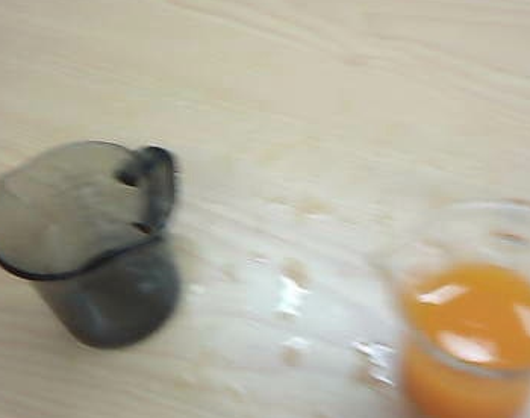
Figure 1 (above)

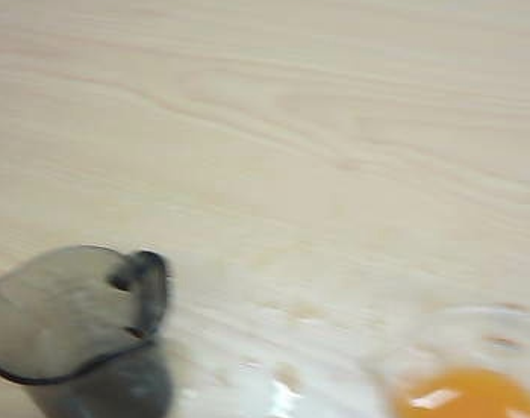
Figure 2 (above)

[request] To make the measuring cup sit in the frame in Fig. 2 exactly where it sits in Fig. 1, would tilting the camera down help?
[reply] yes
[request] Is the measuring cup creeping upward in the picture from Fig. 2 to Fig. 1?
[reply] yes
